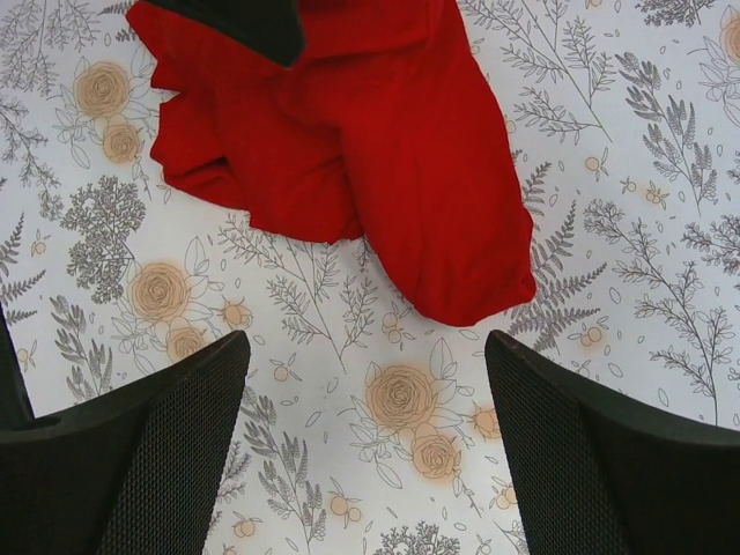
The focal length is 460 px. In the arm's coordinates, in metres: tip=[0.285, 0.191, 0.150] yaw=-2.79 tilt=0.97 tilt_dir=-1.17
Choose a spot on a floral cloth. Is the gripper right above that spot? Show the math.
Floral cloth: at (368, 450)
Spot straight below the gripper: (382, 334)
Gap right in the image ≈ -0.009 m
Gap up in the image ≈ -0.072 m
Image right, in the arm's axes = (cos(yaw), sin(yaw)) = (cos(-2.79), sin(-2.79)) = (-0.939, -0.344)
Image up, in the arm's axes = (-sin(yaw), cos(yaw)) = (0.344, -0.939)
Move = gap right × image right + gap up × image up = -0.009 × (-0.939, -0.344) + (-0.072) × (0.344, -0.939) = (-0.016, 0.071) m
New position = tip + move = (0.285, 0.191) + (-0.016, 0.071) = (0.269, 0.262) m
Distance to move = √((-0.016)² + 0.071²) = 0.073 m
Lined up (within 0.02 m)? 0.073 ≥ 0.02, so no
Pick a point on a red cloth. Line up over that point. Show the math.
Red cloth: at (378, 135)
Spot straight below the gripper: (382, 334)
Gap right in the image ≈ 0.001 m
Gap up in the image ≈ 0.095 m
Image right, in the arm's axes = (cos(yaw), sin(yaw)) = (cos(-2.79), sin(-2.79)) = (-0.939, -0.344)
Image up, in the arm's axes = (-sin(yaw), cos(yaw)) = (0.344, -0.939)
Move = gap right × image right + gap up × image up = 0.001 × (-0.939, -0.344) + 0.095 × (0.344, -0.939) = (0.032, -0.090) m
New position = tip + move = (0.285, 0.191) + (0.032, -0.090) = (0.317, 0.101) m
Distance to move = √(0.032² + (-0.090)²) = 0.096 m
Already lined up (within 0.02 m)? 0.096 ≥ 0.02, so no
